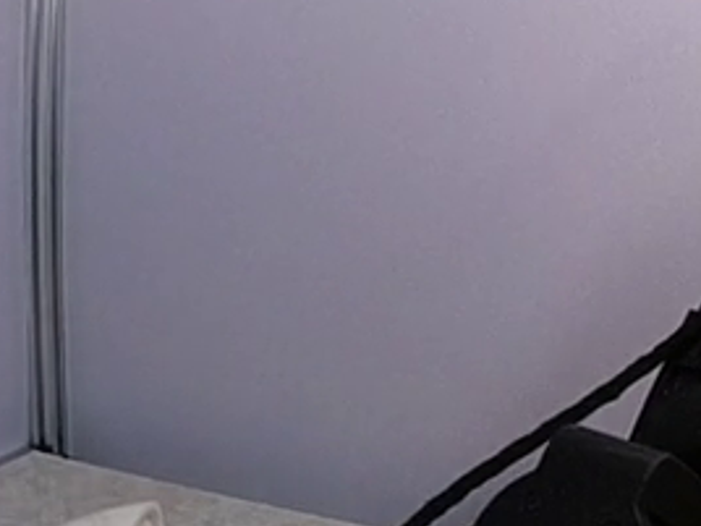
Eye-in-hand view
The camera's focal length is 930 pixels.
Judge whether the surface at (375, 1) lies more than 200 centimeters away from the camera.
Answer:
Nope.
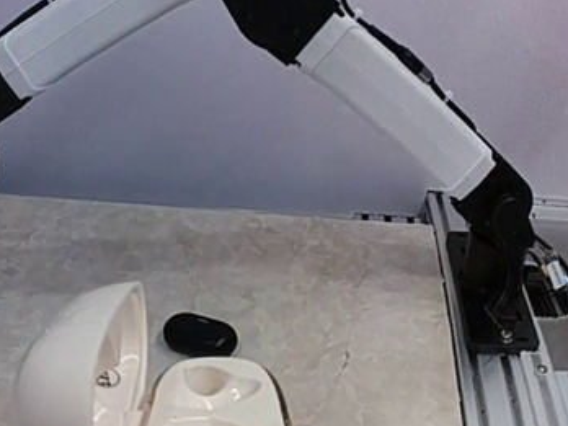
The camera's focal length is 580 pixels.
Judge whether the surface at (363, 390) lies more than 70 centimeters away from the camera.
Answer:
Nope.
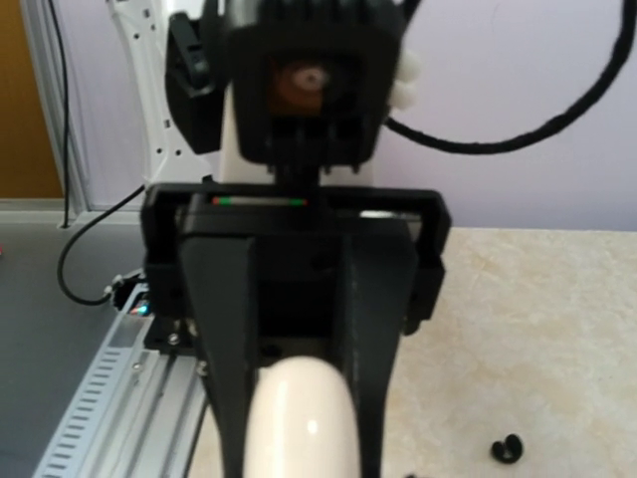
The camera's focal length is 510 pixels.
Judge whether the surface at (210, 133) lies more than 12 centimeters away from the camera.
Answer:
Yep.
